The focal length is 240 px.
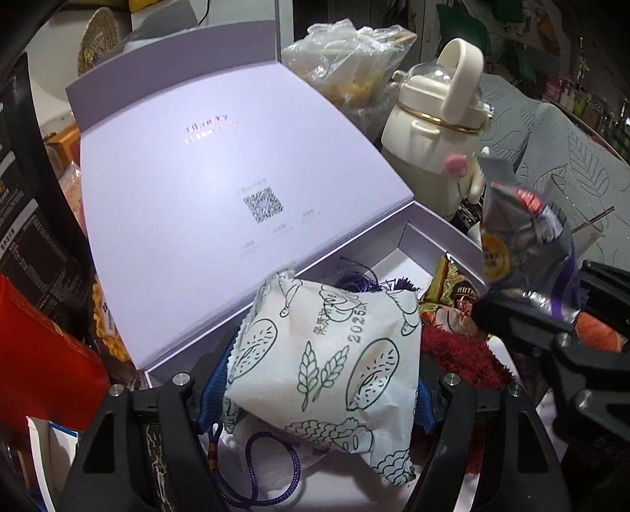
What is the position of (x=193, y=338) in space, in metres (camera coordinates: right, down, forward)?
(-0.062, 0.037, 0.110)

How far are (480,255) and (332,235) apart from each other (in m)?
0.11

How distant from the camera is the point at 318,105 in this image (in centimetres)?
18.1

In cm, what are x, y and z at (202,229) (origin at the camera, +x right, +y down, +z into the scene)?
(-6.3, -2.1, 12.6)

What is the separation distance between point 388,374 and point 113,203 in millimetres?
179

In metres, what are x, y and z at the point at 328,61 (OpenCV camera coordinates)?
(0.015, -0.213, 0.184)

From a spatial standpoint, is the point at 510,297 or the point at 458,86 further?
the point at 458,86

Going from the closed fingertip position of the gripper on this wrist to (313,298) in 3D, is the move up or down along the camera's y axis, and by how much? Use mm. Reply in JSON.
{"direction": "up", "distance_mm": 23}

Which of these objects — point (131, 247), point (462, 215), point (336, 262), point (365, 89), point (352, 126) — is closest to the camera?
point (131, 247)

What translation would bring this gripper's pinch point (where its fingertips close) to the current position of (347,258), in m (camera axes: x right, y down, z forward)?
(0.023, -0.040, 0.031)

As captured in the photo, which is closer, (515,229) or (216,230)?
(515,229)

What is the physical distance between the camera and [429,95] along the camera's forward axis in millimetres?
134

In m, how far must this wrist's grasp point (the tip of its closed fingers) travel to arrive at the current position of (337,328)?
0.06

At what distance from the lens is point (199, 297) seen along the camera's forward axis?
0.12 meters

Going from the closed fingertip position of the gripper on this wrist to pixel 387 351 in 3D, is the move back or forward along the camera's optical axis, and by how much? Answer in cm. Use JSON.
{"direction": "back", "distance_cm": 5.3}

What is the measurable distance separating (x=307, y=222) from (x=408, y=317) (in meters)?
0.09

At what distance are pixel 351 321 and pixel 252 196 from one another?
0.10 meters

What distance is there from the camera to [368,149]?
17.9 centimetres

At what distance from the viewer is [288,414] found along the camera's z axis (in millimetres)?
68

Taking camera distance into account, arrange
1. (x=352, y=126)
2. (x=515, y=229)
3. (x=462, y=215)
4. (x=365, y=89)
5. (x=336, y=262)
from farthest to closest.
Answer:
1. (x=462, y=215)
2. (x=365, y=89)
3. (x=352, y=126)
4. (x=336, y=262)
5. (x=515, y=229)

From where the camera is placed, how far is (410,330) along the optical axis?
0.264 feet

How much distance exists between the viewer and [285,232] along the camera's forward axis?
13.9 centimetres

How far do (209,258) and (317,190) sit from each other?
0.08 meters

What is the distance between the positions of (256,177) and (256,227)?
3.6 centimetres

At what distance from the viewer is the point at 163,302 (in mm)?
110

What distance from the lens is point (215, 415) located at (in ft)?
0.22

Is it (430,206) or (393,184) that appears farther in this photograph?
(430,206)
